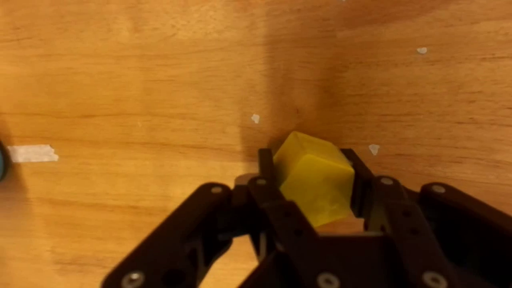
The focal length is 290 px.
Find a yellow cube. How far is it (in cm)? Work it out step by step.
Position in the image: (313, 168)
Edge pixels: (283, 143), (349, 212)
Size in pixels = sqrt((349 - 283)^2 + (212 - 143)^2) = 95 px
Physical size ≈ 5.0 cm
Distance = focal length * physical size / size in pixels = 290 * 5.0 / 95 = 15.3 cm
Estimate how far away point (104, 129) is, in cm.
20.4
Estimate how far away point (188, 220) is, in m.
0.099
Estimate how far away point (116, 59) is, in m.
0.187
